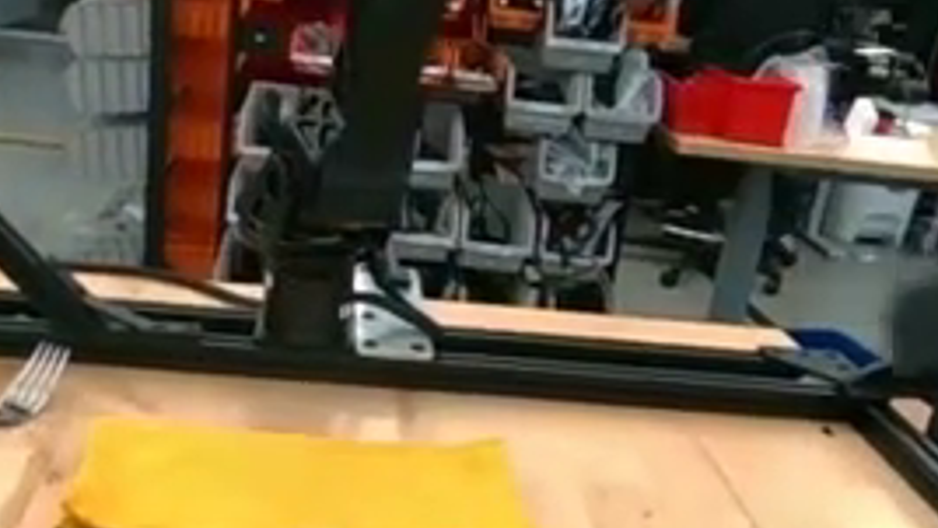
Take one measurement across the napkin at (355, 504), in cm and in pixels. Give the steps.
True span ≈ 22.7 cm
Edge pixels: (70, 486), (524, 516)
Apparent span = sqrt((524 - 70)^2 + (516 - 486)^2) = 455 px
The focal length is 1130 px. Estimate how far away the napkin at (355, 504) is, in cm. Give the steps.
Depth = focal length * true span / apparent span = 1130 * 22.7 / 455 = 56.4 cm
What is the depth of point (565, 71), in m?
2.361
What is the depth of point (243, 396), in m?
0.690
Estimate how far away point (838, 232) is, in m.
3.950
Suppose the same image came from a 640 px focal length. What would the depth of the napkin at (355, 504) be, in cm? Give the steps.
Depth = focal length * true span / apparent span = 640 * 22.7 / 455 = 31.9 cm
